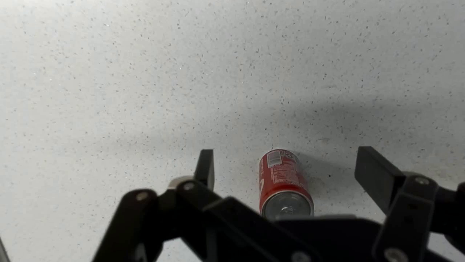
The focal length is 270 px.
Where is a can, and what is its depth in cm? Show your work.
Pixel: (286, 202)
Edge pixels: (259, 185), (306, 182)
Size in the image = sqrt((306 - 259)^2 + (185 - 182)^2) = 47 px
True size: about 5.2 cm
Depth = focal length * true size / size in the image = 270 * 5.2 / 47 = 29.9 cm
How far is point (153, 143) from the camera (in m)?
0.38
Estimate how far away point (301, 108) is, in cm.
34.3
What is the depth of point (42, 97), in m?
0.36
